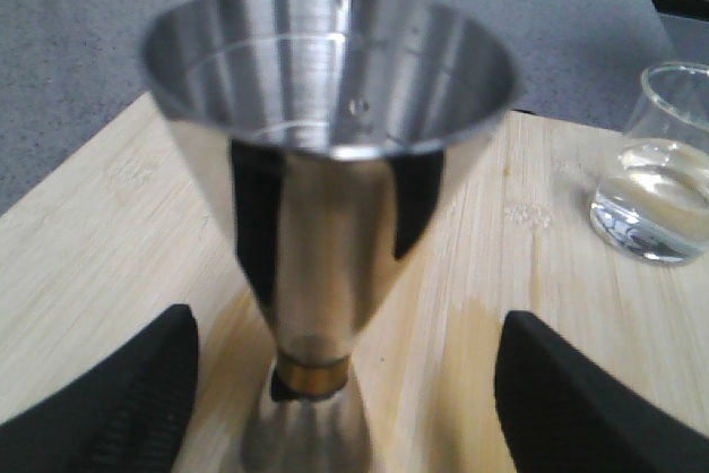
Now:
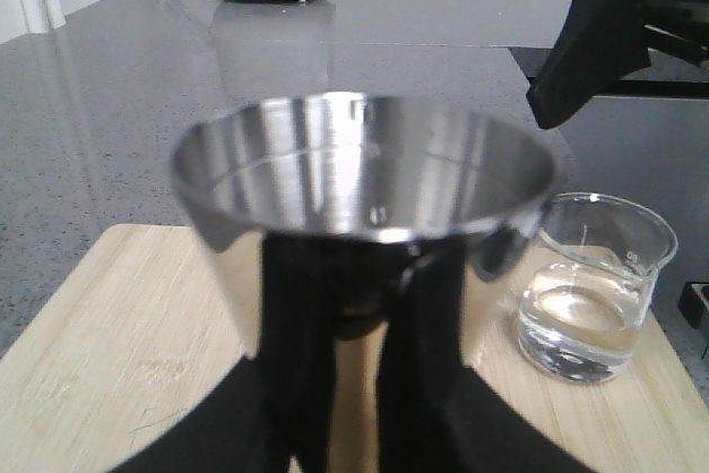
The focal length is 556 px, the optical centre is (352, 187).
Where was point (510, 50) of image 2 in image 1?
out of view
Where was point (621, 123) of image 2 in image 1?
out of view
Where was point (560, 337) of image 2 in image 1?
[636, 218]
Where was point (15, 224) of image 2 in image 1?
[111, 43]
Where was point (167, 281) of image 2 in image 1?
hidden
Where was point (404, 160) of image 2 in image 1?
moved
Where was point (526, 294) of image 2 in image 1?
[609, 173]
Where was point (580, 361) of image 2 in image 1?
[654, 242]
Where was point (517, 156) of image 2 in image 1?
moved
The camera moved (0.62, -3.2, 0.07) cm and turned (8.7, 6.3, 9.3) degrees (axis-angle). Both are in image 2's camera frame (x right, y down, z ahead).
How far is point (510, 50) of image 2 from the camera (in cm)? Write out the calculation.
In image 1: out of view, so can't triangulate
Depth ≈ 72.9 cm
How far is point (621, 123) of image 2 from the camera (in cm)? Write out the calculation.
In image 1: out of view, so can't triangulate
Depth ≈ 77.3 cm
